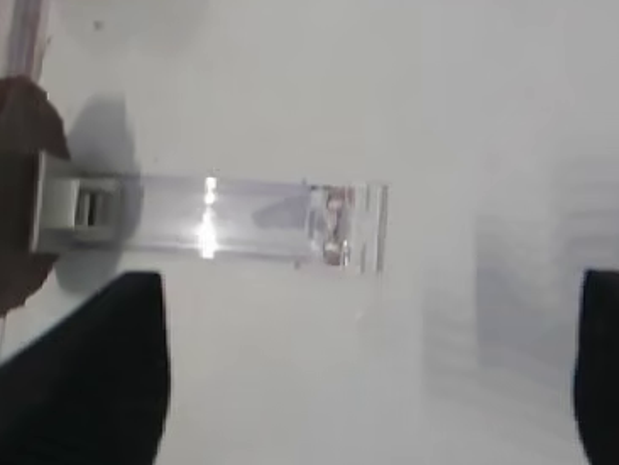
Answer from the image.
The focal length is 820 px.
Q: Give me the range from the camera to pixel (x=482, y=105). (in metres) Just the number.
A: 0.360
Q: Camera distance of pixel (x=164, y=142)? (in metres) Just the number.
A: 0.379
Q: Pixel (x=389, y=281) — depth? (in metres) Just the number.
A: 0.362
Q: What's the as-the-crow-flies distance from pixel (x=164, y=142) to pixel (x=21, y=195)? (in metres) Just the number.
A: 0.073
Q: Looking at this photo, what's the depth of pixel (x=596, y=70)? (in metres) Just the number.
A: 0.354
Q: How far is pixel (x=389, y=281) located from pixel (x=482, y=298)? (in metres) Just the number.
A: 0.041
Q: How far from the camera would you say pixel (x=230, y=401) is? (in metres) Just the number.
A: 0.369
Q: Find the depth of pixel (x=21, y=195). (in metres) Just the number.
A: 0.327
